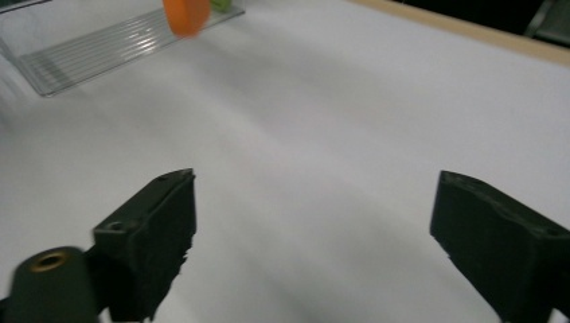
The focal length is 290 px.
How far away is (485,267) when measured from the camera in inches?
2.90

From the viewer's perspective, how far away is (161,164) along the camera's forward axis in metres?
0.21

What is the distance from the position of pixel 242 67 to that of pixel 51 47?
21.9cm

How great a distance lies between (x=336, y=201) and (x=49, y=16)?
446mm

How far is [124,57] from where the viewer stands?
30.9cm

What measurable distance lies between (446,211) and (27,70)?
0.38 m

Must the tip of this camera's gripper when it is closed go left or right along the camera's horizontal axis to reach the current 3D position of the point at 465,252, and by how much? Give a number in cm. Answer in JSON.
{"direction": "right", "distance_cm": 4.1}

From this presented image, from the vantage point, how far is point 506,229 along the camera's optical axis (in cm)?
6.8

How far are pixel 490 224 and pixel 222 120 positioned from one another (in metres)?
0.20

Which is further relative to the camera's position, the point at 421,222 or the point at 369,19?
the point at 369,19

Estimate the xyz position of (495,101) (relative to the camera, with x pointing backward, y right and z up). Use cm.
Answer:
(-25.3, 18.4, 5.2)

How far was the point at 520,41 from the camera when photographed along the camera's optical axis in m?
0.37

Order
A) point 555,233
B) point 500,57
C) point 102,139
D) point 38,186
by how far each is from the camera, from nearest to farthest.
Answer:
point 555,233 < point 38,186 < point 102,139 < point 500,57

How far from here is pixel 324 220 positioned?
7.09 inches

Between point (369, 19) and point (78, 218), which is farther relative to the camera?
point (369, 19)

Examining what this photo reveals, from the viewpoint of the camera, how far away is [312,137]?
0.745ft

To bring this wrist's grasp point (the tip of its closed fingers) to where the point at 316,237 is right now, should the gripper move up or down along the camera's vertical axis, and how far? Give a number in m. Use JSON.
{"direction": "down", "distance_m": 0.038}

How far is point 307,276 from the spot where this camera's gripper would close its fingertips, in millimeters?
72

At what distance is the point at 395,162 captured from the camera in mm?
210

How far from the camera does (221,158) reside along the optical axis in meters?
0.21

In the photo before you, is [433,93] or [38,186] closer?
[38,186]

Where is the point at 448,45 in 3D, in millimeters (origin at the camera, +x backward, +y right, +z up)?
(-319, 180, 128)

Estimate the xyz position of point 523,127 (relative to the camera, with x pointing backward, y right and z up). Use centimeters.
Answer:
(-23.1, 19.0, 2.7)

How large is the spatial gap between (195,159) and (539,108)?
28.7 cm

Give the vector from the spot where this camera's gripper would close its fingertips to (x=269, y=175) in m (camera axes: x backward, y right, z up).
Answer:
(-0.092, -0.019, -0.003)

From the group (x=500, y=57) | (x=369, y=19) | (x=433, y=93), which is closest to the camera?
(x=433, y=93)

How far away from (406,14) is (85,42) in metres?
0.42
